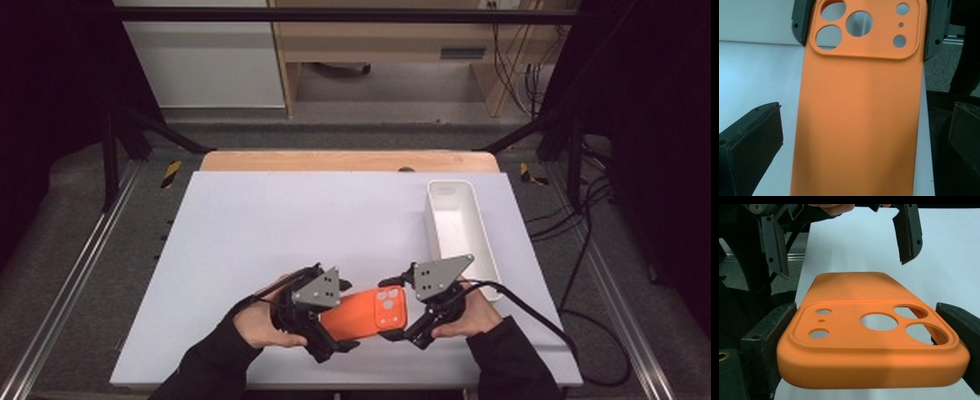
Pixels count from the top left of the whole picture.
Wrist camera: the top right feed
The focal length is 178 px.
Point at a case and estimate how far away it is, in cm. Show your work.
Location: (862, 113)
Opposite edges: (800, 92), (920, 103)
Apparent size = √((920 - 800)² + (103 - 92)²) = 121 px
Physical size ≈ 6.9 cm
Depth = focal length · physical size / apparent size = 178 · 6.9 / 121 = 10.2 cm
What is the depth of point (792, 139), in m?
0.210
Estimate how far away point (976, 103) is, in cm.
39.5
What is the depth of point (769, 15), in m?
0.240
